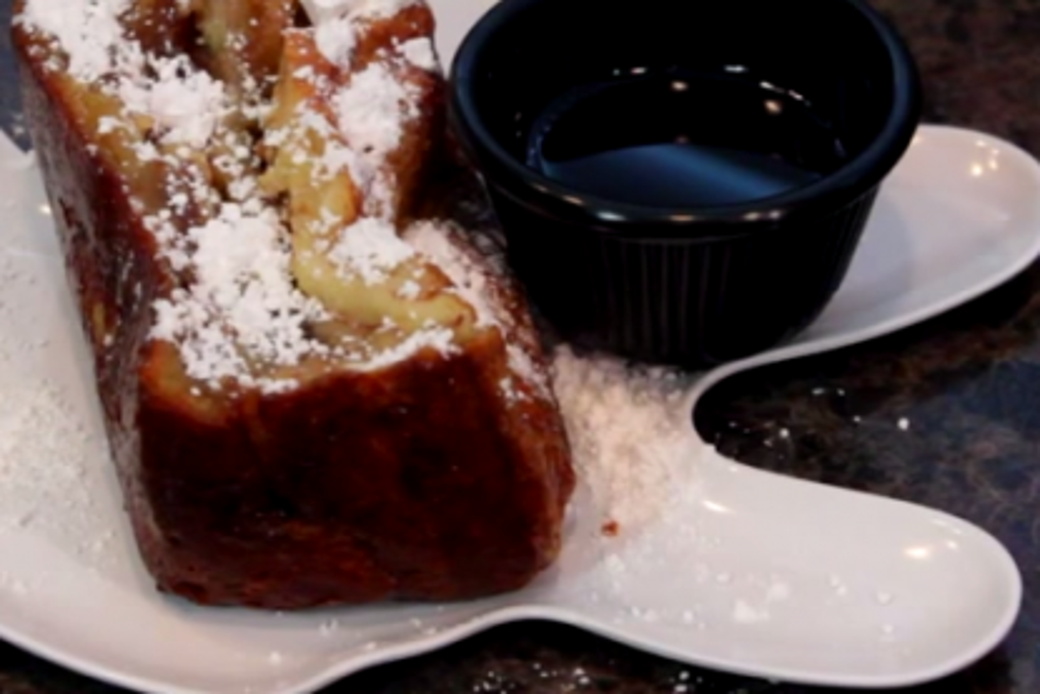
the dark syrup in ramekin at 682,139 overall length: 5.1 centimeters
